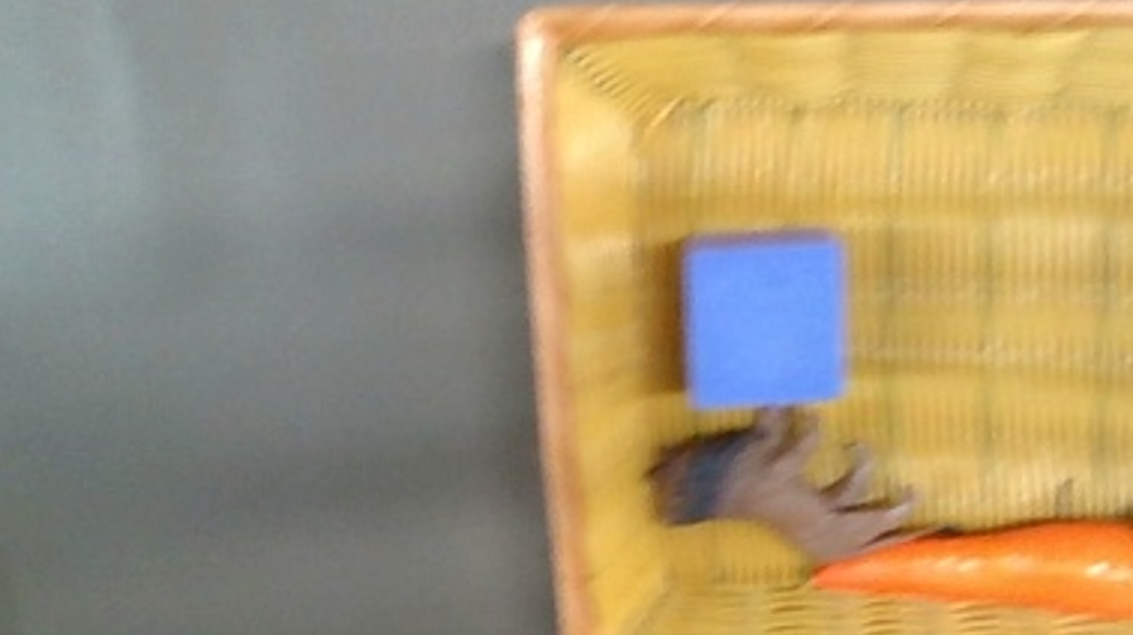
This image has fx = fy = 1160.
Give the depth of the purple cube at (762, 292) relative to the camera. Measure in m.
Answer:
about 0.440 m
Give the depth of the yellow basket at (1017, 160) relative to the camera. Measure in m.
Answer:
about 0.480 m
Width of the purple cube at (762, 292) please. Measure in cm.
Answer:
about 6.0 cm
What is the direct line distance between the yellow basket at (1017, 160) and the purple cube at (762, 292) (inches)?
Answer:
about 5.1 in
